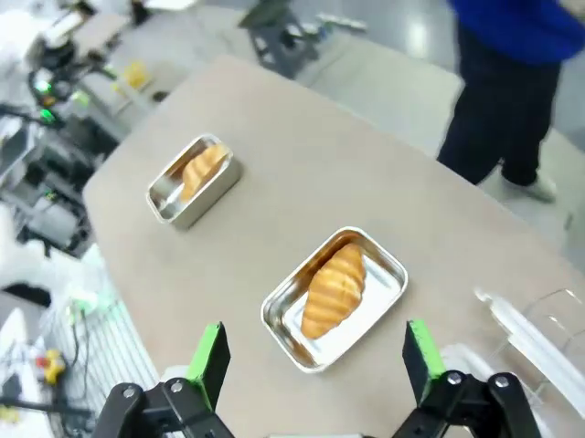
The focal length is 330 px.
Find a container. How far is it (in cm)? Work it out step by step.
Location: (387, 276)
Opposite edges: (301, 265), (365, 332)
Size in the image = sqrt((365 - 301)**2 + (332 - 265)**2) = 93 px
Real size ~ 13.0 cm
Distance from the camera = focal length * real size / size in the image = 330 * 13.0 / 93 = 46.1 cm
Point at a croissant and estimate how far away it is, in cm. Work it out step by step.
Location: (335, 287)
Opposite edges: (301, 324), (362, 263)
Size in the image = sqrt((362 - 301)**2 + (324 - 263)**2) = 86 px
Real size ~ 11.9 cm
Distance from the camera = focal length * real size / size in the image = 330 * 11.9 / 86 = 45.7 cm
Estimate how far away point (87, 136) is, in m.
2.243
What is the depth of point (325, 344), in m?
0.446
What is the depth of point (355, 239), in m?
0.463
